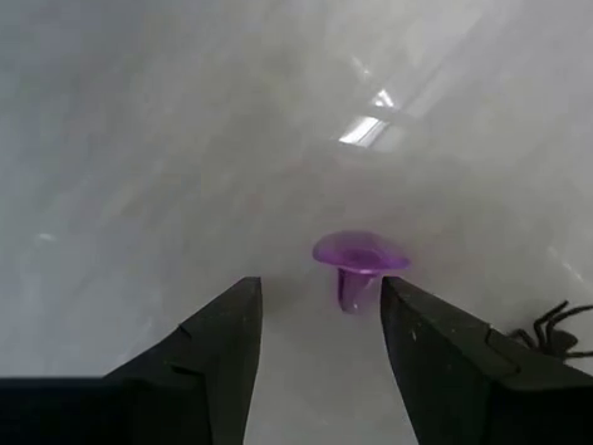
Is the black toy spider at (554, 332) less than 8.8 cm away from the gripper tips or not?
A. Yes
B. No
A

